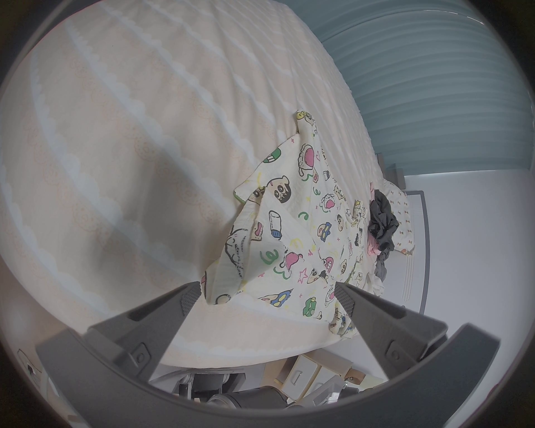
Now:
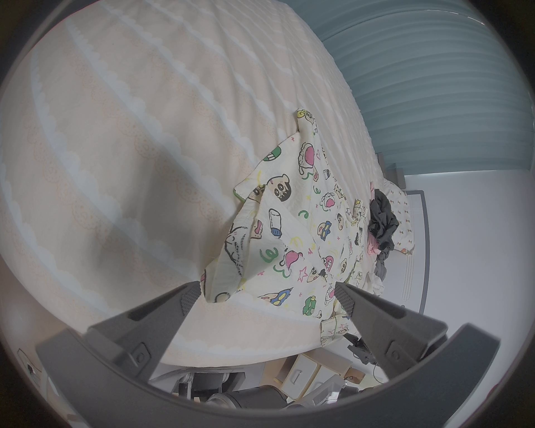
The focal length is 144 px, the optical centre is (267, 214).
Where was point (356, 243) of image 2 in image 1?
[356, 244]
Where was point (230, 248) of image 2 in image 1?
[230, 250]
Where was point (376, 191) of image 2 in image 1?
[376, 191]
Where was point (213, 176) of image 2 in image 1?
[213, 178]
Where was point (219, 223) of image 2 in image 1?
[219, 225]
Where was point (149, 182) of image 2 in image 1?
[149, 185]
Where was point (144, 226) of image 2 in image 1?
[144, 228]
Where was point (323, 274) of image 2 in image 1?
[323, 275]
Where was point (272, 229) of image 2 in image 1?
[273, 231]
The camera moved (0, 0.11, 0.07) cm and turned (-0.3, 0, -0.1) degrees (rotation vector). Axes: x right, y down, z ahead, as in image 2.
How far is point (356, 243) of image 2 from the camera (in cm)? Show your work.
Same point in image 1: (356, 244)
Lens distortion: too large to triangulate
Depth by eye: about 43.7 cm
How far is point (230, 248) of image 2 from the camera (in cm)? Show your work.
Same point in image 1: (230, 250)
Lens distortion: small
With the camera's turn undone = (230, 250) rotated by (0.3, 0, 0.1) degrees = (230, 249)
Disparity in y = 249 - 248 = 1 px, too small to triangulate
Depth by eye: about 12.1 cm
